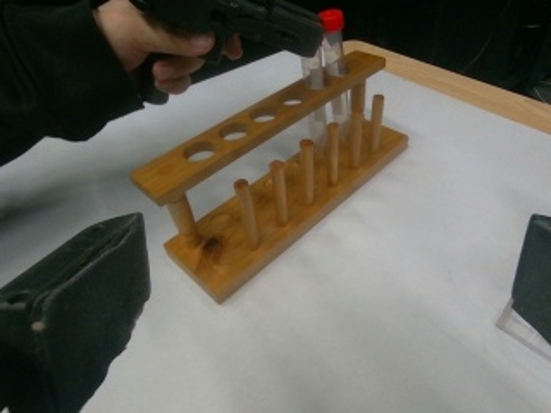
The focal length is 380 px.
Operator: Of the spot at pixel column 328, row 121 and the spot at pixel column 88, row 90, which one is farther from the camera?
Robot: The spot at pixel column 328, row 121
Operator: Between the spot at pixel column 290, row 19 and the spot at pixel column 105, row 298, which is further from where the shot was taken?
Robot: The spot at pixel column 290, row 19
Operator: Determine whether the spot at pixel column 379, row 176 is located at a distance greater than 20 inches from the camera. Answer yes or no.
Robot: No
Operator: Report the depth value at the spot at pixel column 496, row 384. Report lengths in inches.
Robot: 8.0 inches
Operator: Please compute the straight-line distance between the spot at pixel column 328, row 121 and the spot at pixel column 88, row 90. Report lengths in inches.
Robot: 7.8 inches
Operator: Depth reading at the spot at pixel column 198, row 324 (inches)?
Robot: 10.0 inches
